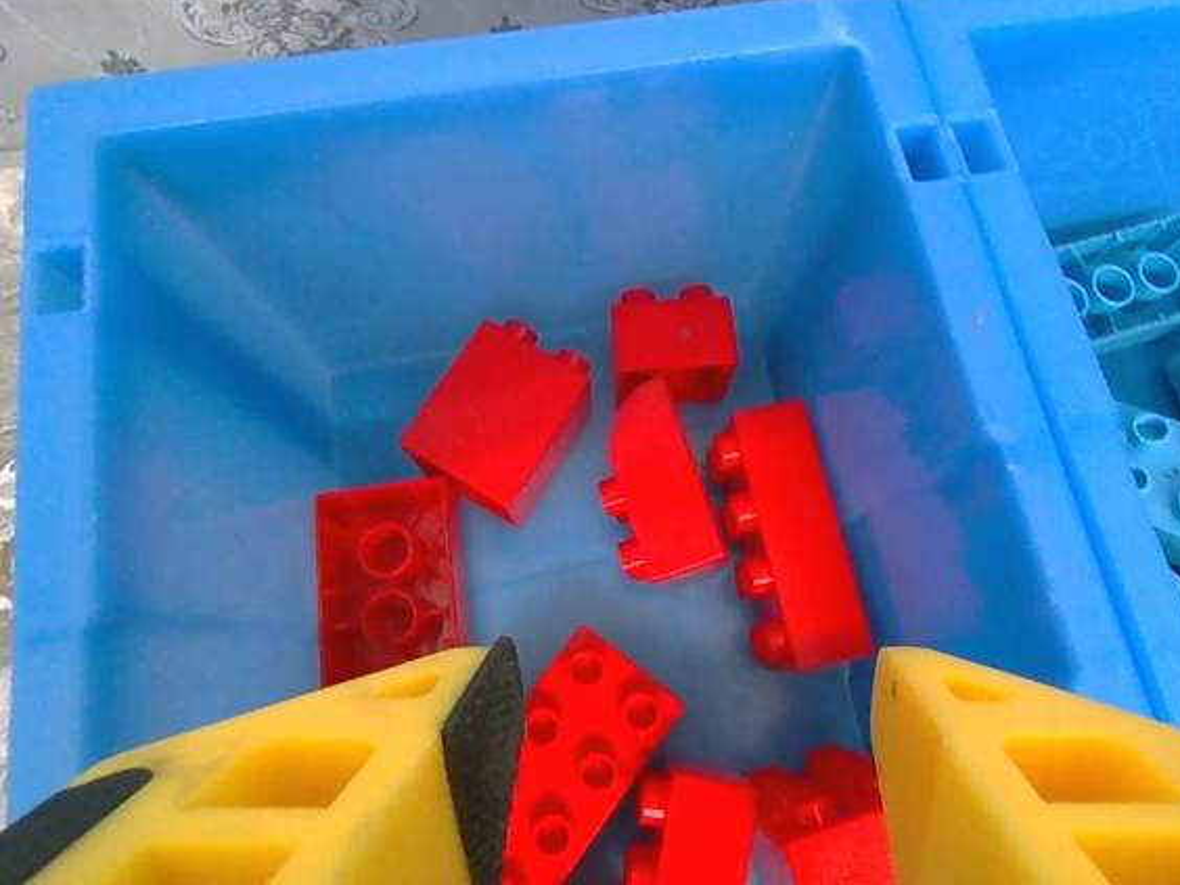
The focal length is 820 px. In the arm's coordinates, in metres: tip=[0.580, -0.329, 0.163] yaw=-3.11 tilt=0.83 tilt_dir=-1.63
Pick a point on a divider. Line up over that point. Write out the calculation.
Divider: at (942, 153)
Going straight down, the gripper lands at: (644, 704)
Error right in the image ≈ 0.046 m
Error up in the image ≈ 0.090 m
Image right, in the arm's axes = (cos(yaw), sin(yaw)) = (cos(-3.11), sin(-3.11)) = (-1.000, -0.032)
Image up, in the arm's axes = (-sin(yaw), cos(yaw)) = (0.032, -1.000)
Move = error right × image right + error up × image up = 0.046 × (-1.000, -0.032) + 0.090 × (0.032, -1.000) = (-0.043, -0.091) m
New position = tip + move = (0.580, -0.329) + (-0.043, -0.091) = (0.537, -0.420) m
Distance to move = √((-0.043)² + (-0.091)²) = 0.101 m
Already lined up (within 0.02 m)? 0.101 ≥ 0.02, so no
